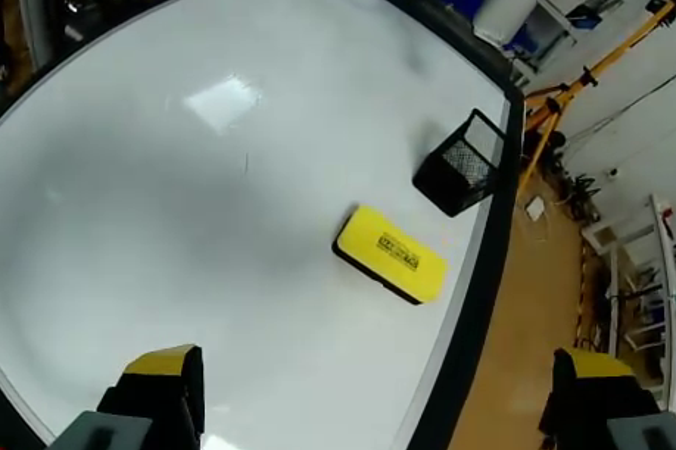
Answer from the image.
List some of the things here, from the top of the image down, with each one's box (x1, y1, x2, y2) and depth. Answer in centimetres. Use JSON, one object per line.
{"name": "black mesh pen holder", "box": [412, 109, 504, 216], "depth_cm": 32.6}
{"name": "yellow whiteboard eraser", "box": [333, 206, 448, 304], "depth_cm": 28.2}

